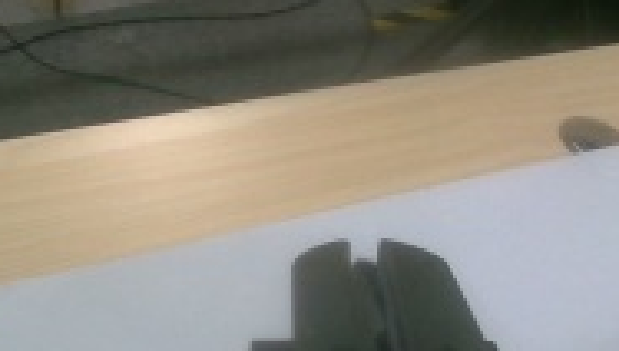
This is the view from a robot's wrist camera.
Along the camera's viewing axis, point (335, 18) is 1.69 m out.
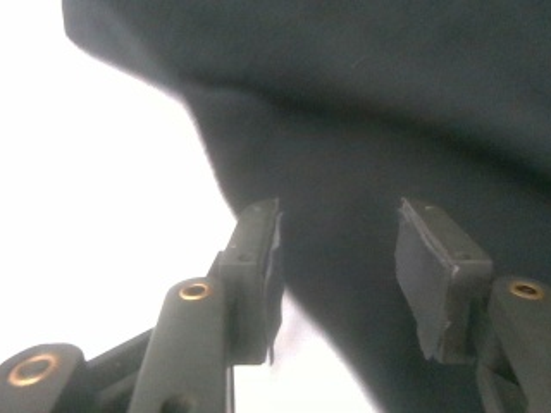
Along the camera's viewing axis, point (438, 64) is 0.16 m out.
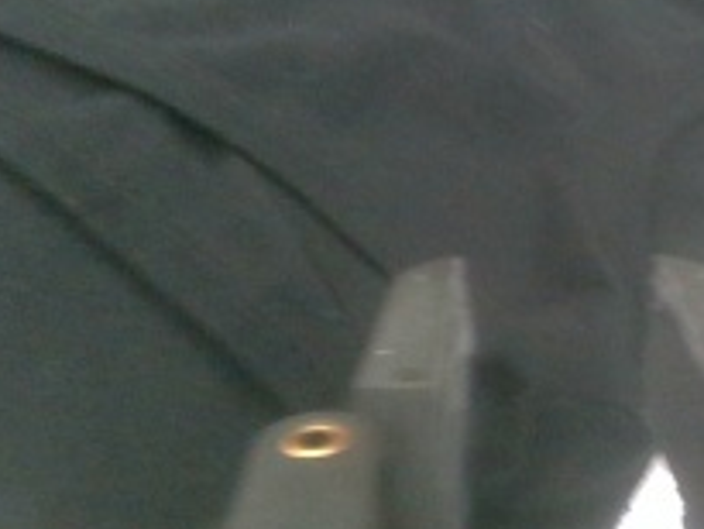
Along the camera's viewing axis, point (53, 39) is 0.21 m out.
